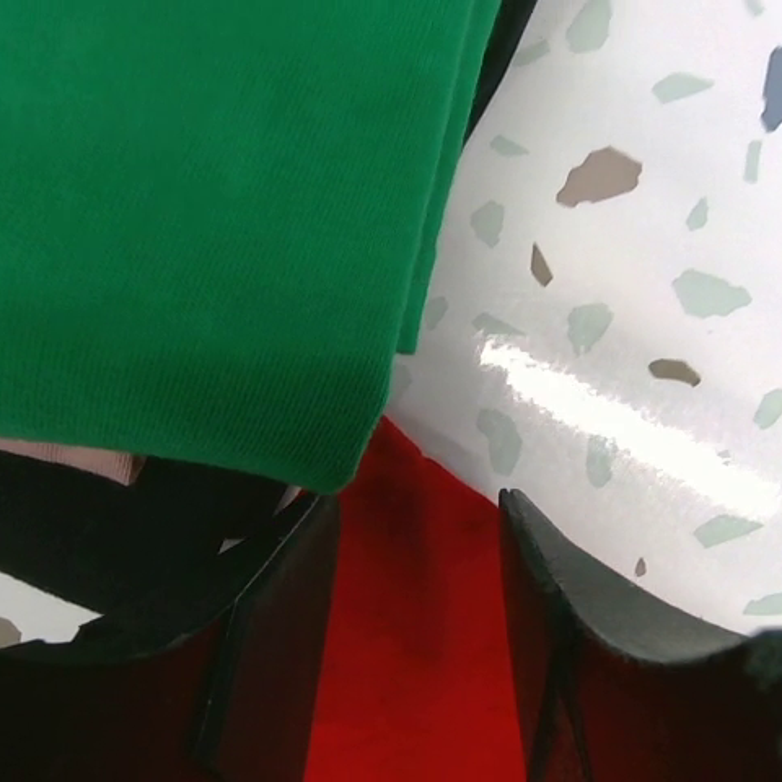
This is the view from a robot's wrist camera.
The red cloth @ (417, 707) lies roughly 2.6 in from the fingertips.
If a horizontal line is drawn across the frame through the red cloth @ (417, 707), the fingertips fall above it.
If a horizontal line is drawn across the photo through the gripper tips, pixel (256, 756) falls below it.
